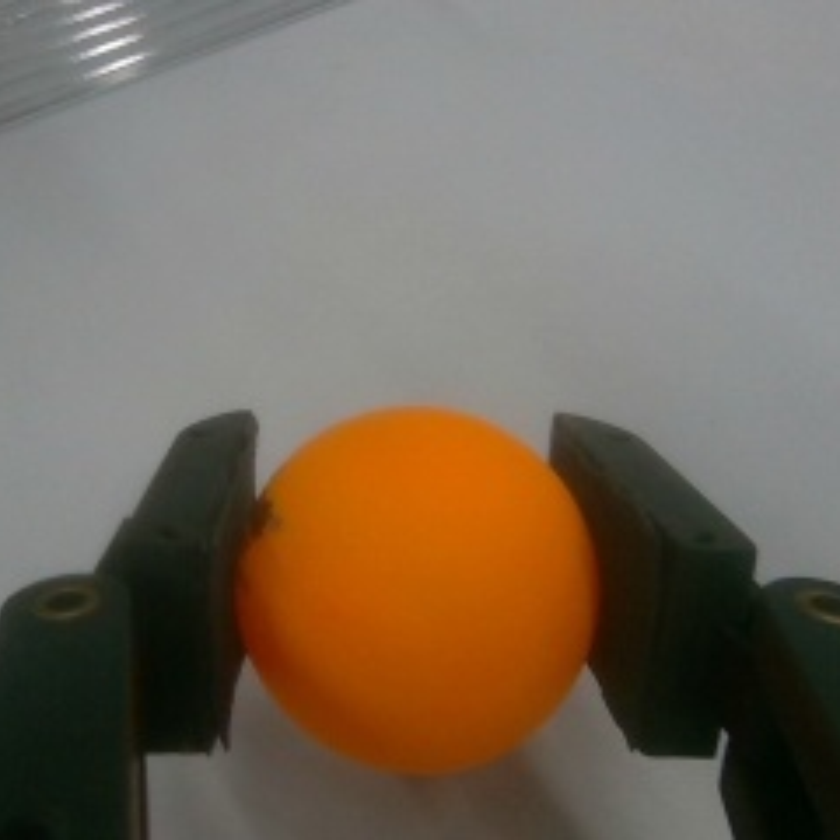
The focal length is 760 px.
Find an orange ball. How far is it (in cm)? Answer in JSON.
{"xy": [418, 589], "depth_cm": 6.4}
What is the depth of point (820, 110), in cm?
19.5
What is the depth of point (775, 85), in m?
0.201
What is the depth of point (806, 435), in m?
0.140
